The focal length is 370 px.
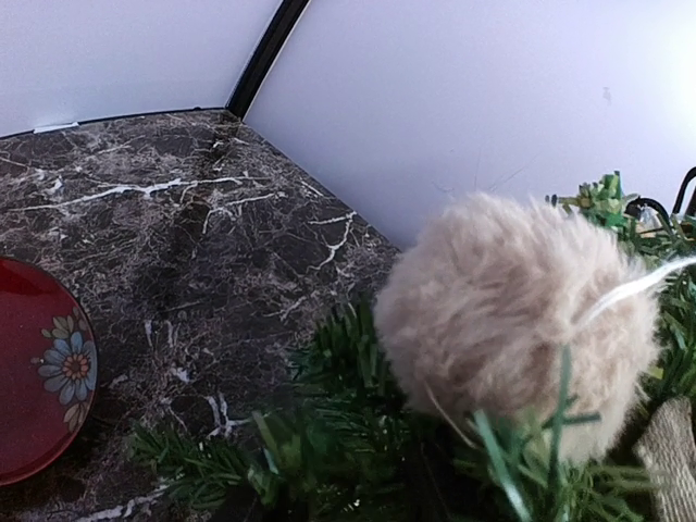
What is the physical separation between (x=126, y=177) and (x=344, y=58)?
40.6 centimetres

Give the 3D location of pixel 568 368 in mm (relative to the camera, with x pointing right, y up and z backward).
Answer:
(46, -21, -64)

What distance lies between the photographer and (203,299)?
0.983ft

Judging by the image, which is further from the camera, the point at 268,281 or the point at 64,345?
the point at 268,281

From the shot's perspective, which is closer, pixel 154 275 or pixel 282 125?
pixel 154 275

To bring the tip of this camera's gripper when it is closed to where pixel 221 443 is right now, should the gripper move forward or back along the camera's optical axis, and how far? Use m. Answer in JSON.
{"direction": "forward", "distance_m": 0.128}

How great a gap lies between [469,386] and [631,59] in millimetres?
599

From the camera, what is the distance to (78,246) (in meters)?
0.257

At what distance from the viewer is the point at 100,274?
0.836 feet

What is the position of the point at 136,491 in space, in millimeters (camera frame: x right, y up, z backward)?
(-117, -133, -167)

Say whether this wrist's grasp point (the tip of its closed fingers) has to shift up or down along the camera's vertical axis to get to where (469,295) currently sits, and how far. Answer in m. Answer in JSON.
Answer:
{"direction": "up", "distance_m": 0.047}

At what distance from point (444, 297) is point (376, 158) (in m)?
0.556

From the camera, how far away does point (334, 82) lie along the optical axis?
1.912 feet

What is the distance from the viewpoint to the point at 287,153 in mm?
665

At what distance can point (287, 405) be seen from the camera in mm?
272

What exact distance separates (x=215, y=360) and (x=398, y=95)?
0.481 metres

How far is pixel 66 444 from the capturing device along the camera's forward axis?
14.7 cm

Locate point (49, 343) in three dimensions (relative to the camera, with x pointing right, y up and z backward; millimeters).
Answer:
(-187, -52, -187)

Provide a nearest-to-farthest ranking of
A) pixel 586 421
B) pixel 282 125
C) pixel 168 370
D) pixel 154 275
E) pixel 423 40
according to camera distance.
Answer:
pixel 586 421 → pixel 168 370 → pixel 154 275 → pixel 423 40 → pixel 282 125

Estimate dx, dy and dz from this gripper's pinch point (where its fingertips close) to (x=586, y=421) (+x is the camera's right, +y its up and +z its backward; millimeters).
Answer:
(52, 19, 28)

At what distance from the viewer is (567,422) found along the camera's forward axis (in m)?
0.064

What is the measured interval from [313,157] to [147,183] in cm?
34.8

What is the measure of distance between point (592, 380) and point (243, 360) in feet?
0.840

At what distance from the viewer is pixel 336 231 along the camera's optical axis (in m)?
0.497

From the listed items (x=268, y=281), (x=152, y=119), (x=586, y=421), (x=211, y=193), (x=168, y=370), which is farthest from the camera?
(x=152, y=119)

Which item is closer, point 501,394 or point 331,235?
point 501,394

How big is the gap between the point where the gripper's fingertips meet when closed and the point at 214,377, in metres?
0.189
